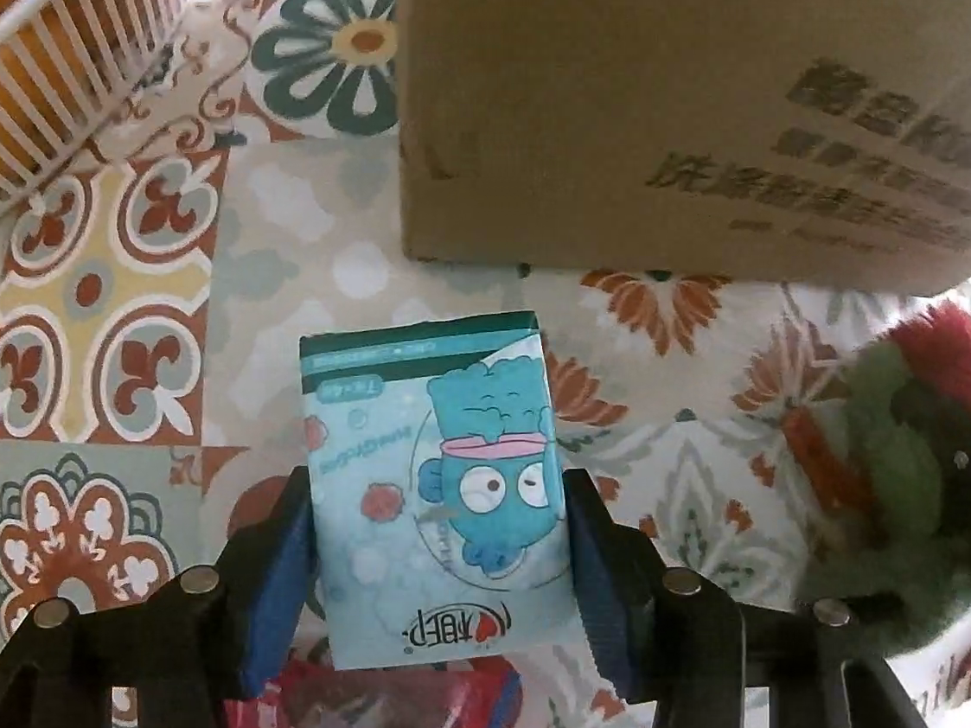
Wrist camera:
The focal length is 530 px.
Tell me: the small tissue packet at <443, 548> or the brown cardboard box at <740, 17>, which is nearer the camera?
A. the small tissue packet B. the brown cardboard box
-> B.
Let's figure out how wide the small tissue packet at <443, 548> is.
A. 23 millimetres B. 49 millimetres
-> B.
